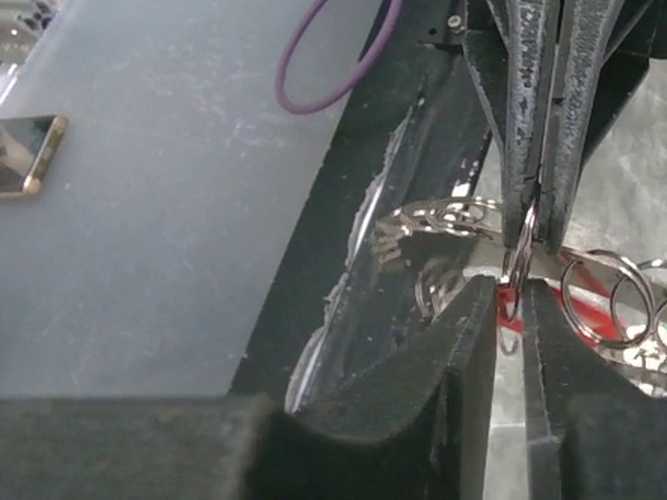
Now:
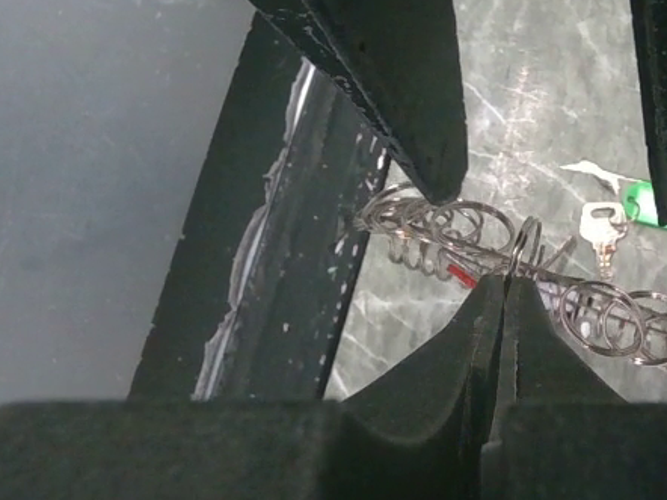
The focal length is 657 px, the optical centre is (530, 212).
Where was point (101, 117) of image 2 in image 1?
[185, 244]
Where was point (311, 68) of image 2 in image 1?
[374, 200]
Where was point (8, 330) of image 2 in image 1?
hidden
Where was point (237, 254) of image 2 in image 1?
[294, 373]
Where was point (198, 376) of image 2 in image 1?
hidden
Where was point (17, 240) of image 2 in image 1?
[97, 357]
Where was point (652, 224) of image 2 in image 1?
out of view
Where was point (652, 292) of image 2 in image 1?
out of view
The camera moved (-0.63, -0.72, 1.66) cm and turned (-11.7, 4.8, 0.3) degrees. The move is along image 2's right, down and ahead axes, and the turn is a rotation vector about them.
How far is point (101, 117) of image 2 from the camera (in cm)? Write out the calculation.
In image 1: (185, 244)
Lens distortion: small
With the camera's turn undone = (185, 244) rotated by (11.7, -4.8, -0.3) degrees = (107, 109)
Shift in y = 109 - 117 = -8 px, too small to triangulate
Depth by eye ≈ 43.1 cm
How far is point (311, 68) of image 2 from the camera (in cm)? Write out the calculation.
In image 1: (374, 200)
Lens distortion: small
With the camera's turn undone = (374, 200) rotated by (11.7, -4.8, -0.3) degrees = (309, 62)
Shift in y = 62 - 68 = -6 px, too small to triangulate
Depth by eye ≈ 40.5 cm
